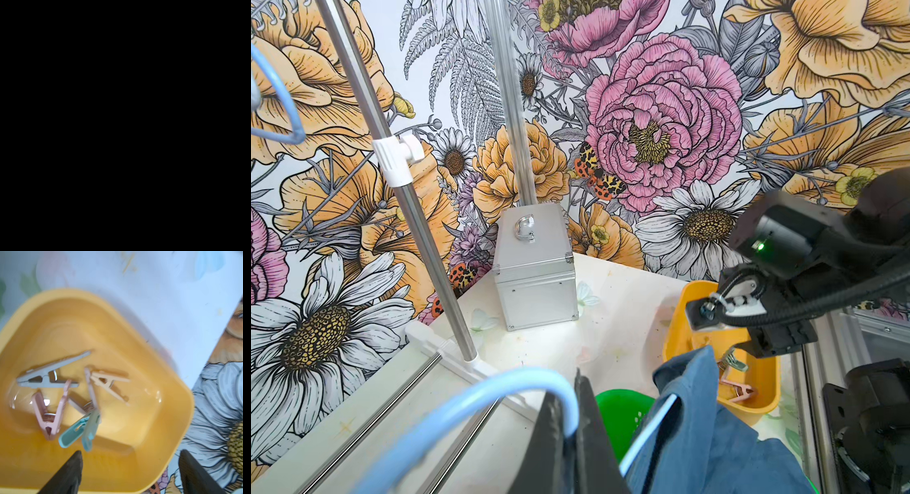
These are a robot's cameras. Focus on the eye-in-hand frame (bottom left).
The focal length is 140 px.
Question: Tell me how to nudge the arm so it's aiming right at the yellow bin at pixel (3,339).
[a] 8.0 centimeters left; 7.0 centimeters up
[b] 8.0 centimeters right; 7.0 centimeters up
[c] 8.0 centimeters right; 7.0 centimeters down
[d] 8.0 centimeters left; 7.0 centimeters down
Answer: a

Question: How far should the end effector advance along its axis to be level with the yellow bin at pixel (3,339)?
[a] 0.3 centimeters
[b] 0.6 centimeters
[c] 2.2 centimeters
[d] 1.2 centimeters
Answer: c

